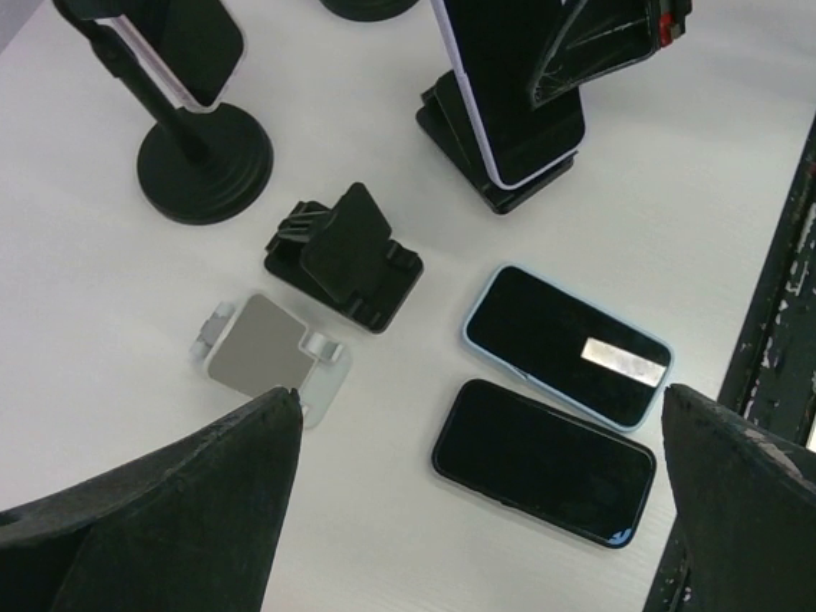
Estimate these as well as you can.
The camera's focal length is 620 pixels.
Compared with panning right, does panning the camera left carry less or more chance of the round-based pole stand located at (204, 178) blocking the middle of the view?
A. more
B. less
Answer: A
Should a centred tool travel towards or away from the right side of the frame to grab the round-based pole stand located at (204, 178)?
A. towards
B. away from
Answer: B
